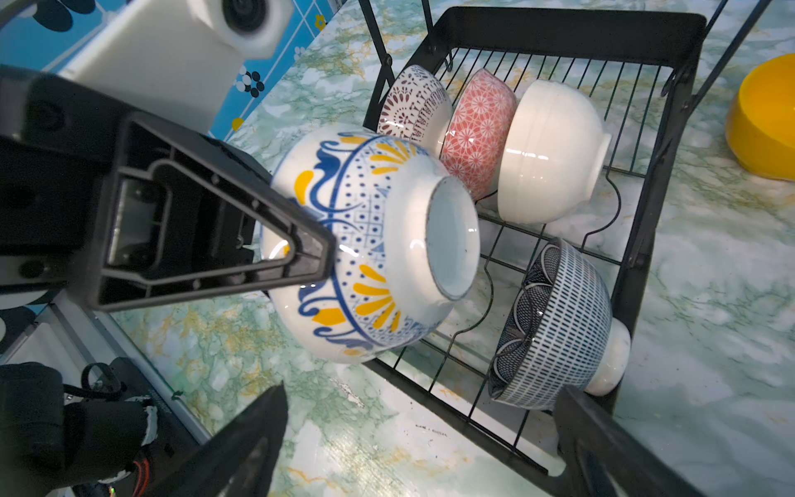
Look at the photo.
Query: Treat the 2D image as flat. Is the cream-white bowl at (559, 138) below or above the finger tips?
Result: above
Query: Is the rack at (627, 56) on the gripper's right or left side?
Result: right
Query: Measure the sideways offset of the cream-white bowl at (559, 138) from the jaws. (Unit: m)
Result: 0.105m right
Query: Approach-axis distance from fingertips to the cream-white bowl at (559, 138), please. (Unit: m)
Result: approx. 0.151m
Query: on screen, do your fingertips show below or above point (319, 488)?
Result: above
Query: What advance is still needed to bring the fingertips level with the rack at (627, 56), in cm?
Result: approx. 31.5cm
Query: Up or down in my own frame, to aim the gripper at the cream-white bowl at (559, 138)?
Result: up
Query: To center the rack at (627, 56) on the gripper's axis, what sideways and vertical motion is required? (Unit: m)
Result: 0.244m right, 0.125m up
